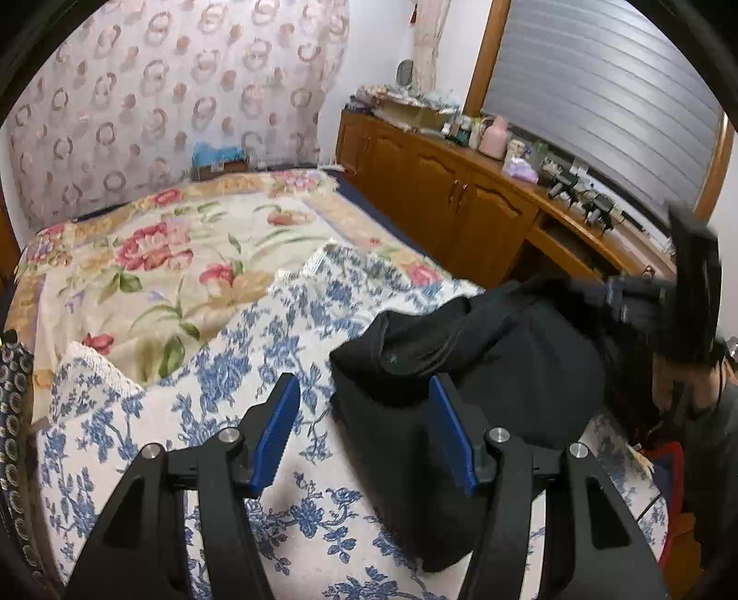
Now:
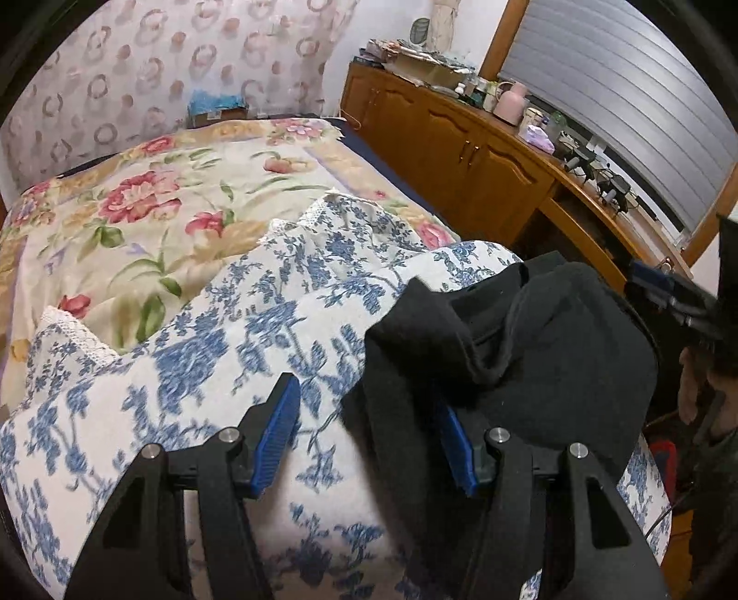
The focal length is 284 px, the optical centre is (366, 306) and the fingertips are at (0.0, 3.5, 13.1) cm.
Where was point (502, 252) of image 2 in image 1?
[466, 288]
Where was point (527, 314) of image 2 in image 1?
[466, 335]
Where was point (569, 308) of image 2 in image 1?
[515, 327]
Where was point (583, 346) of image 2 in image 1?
[524, 358]
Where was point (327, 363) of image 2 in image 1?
[321, 377]
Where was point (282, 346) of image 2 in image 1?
[289, 367]
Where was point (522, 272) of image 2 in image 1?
[466, 303]
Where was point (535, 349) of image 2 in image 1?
[484, 362]
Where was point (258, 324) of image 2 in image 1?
[274, 353]
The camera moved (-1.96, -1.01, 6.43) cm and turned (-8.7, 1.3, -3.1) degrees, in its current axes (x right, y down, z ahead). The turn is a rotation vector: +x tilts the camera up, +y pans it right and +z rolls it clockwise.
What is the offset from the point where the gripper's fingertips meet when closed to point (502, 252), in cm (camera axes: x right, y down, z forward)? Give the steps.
Same point in image 1: (466, 288)
Lens distortion: too large to triangulate
Depth ≈ 24.9 cm
Right of the camera ≈ 13.2 cm
Down from the camera ≈ -5.2 cm
Offset = (right, down, depth) - fingertips = (13.2, -5.2, 24.9) - (0.0, 3.5, 13.1) = (13.2, -8.7, 11.8) cm
Is that point where the fingertips would close? no
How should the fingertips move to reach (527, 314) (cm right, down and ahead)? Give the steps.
Same point in image 1: (466, 335)
Lens distortion: too large to triangulate
Depth ≈ 14.0 cm
Right of the camera ≈ 9.0 cm
Down from the camera ≈ 0.4 cm
Offset = (right, down, depth) - fingertips = (9.0, 0.4, 14.0) - (0.0, 3.5, 13.1) = (9.0, -3.1, 0.9) cm
Is that point where the fingertips would close? no
